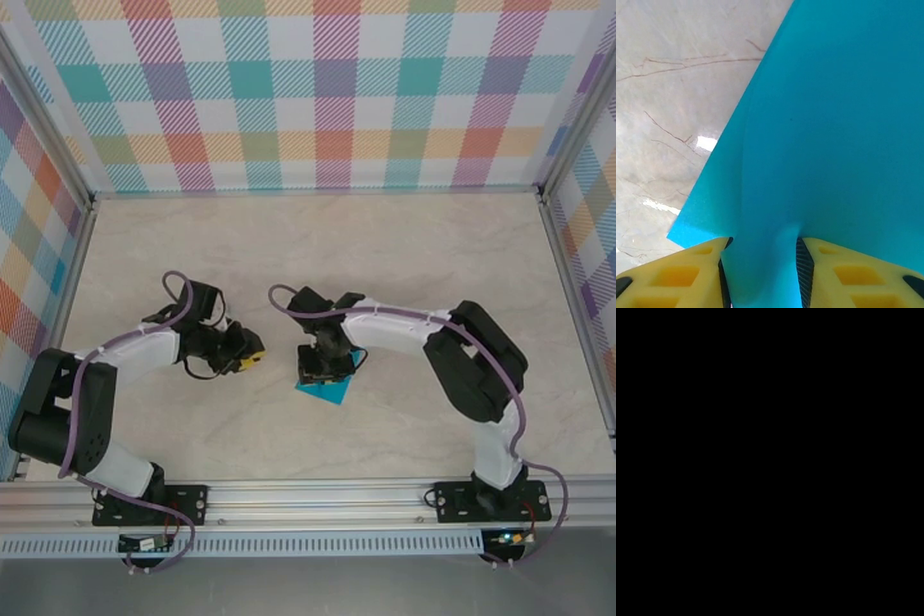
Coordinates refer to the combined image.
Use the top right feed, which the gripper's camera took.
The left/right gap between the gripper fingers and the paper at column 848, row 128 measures 2.3 centimetres right.
